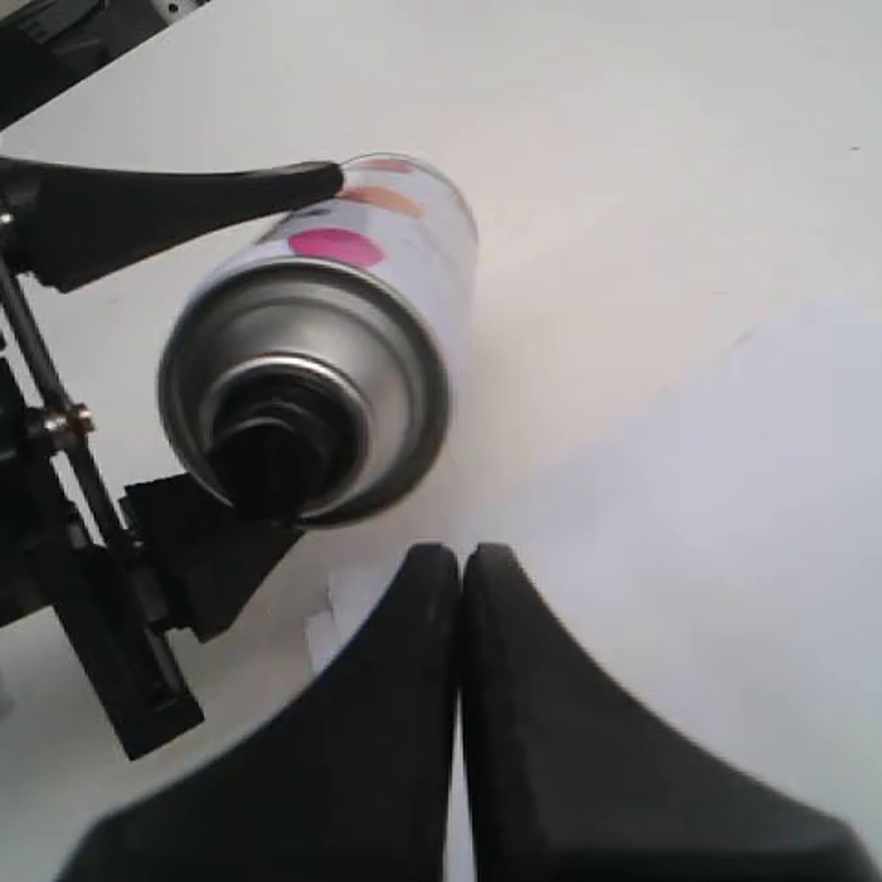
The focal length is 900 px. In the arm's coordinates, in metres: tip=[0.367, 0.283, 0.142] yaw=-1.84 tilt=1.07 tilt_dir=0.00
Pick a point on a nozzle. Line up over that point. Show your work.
Nozzle: at (269, 462)
Where the gripper would land: (714, 872)
Offset right in the picture ~ -0.038 m
Offset up in the picture ~ 0.043 m
Picture right, in the arm's axes = (cos(yaw), sin(yaw)) = (cos(-1.84), sin(-1.84)) = (-0.266, -0.964)
Picture up, in the arm's axes = (-sin(yaw), cos(yaw)) = (0.964, -0.266)
Move = offset right * picture right + offset up * picture up = -0.038 * (-0.266, -0.964) + 0.043 * (0.964, -0.266) = (0.052, 0.025) m
Target = tip + move = (0.367, 0.283) + (0.052, 0.025) = (0.419, 0.308) m
Distance to move = sqrt(0.052**2 + 0.025**2) = 0.058 m
Lined up before the move (within 0.02 m)? 0.058 >= 0.02, so no
